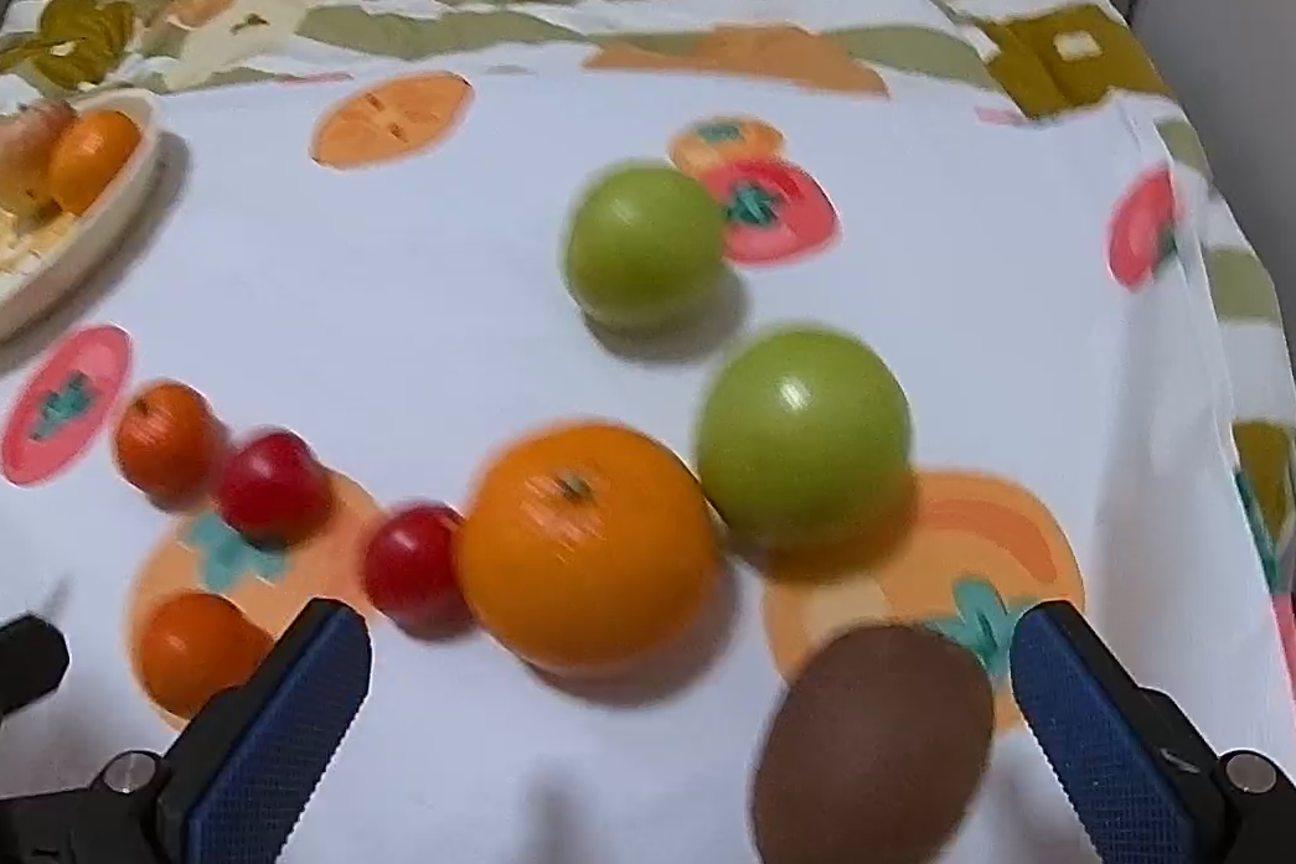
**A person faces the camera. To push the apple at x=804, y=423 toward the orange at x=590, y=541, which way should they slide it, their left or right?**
right

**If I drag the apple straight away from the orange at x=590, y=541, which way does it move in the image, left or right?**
right

